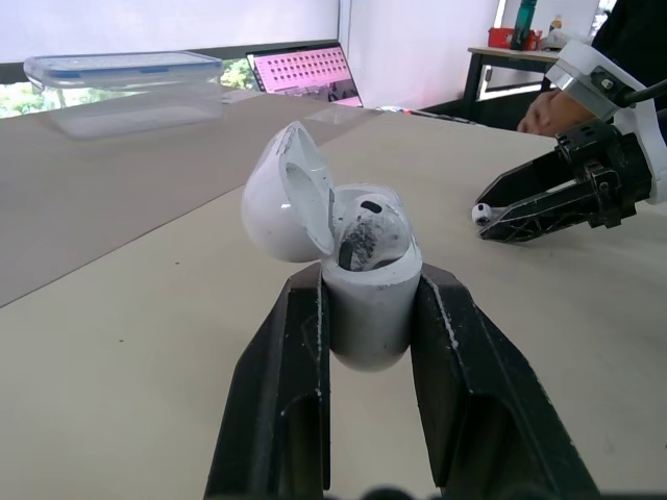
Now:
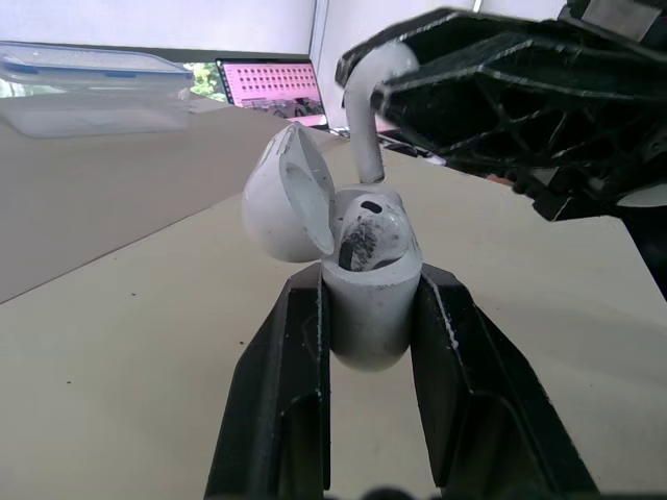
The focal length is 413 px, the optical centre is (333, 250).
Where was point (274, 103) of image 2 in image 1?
[307, 91]
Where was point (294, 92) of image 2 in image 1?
[326, 77]
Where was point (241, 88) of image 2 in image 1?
[273, 79]
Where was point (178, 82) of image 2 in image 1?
[208, 72]
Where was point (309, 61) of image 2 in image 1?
[338, 45]
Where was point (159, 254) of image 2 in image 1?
[199, 229]
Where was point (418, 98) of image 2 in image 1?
moved
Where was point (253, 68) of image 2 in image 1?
[283, 58]
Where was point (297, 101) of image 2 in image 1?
[330, 86]
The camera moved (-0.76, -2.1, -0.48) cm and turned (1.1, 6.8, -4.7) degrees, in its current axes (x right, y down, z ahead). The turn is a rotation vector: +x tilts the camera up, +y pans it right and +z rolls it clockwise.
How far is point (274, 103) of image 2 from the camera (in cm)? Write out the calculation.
Match in image 1: (307, 91)
Lens distortion: small
Without the rotation = (307, 91) rotated by (-1.1, -6.8, 4.7) degrees = (271, 94)
Parallax in y = 94 - 103 = -9 px, too small to triangulate
Depth ≈ 101.6 cm
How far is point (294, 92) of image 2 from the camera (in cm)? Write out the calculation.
Match in image 1: (326, 77)
Lens distortion: small
Without the rotation = (326, 77) rotated by (-1.1, -6.8, 4.7) degrees = (291, 83)
Parallax in y = 83 - 92 = -9 px, too small to triangulate
Depth ≈ 106.8 cm
